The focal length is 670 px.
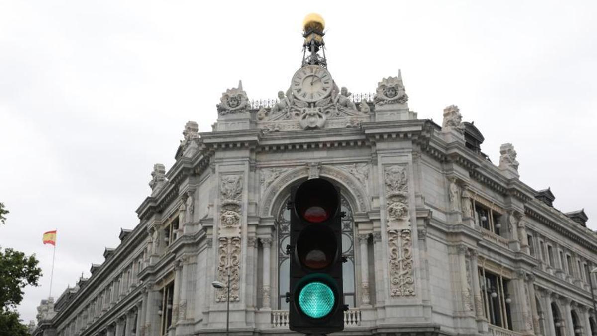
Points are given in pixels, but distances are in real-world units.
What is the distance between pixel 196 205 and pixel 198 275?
4815 mm

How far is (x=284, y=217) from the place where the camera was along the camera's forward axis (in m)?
36.2

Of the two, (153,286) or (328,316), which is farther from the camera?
(153,286)

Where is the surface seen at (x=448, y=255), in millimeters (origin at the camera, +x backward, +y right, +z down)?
(-37000, 8340, 4841)

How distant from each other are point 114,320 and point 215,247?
2746cm

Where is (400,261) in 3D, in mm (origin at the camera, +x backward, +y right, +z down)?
(-33250, 5108, 4673)

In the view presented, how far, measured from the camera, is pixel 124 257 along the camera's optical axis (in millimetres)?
59906

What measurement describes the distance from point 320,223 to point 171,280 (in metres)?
37.9

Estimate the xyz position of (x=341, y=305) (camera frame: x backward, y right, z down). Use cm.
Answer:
(-623, 40, 129)

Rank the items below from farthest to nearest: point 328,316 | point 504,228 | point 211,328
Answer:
point 504,228 > point 211,328 > point 328,316

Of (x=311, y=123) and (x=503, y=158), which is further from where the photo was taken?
(x=503, y=158)

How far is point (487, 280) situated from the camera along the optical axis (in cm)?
4006

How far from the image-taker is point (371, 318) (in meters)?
32.7

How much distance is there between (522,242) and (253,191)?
1978 cm

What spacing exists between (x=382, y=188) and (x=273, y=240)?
6.41 meters

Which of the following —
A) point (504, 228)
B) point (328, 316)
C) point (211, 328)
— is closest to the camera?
point (328, 316)

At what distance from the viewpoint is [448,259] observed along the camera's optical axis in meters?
36.8

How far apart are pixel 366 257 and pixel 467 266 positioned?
693cm

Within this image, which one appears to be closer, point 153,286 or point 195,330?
point 195,330

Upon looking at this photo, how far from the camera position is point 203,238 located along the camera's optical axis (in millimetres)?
37812

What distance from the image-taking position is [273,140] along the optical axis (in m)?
36.4

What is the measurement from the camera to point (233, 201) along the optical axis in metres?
35.5

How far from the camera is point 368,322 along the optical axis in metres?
32.7
